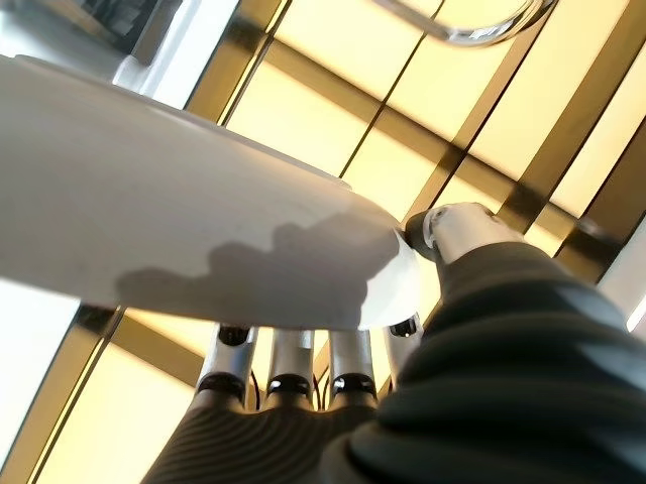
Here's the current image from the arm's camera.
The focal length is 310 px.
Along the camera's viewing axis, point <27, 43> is 39 cm out.
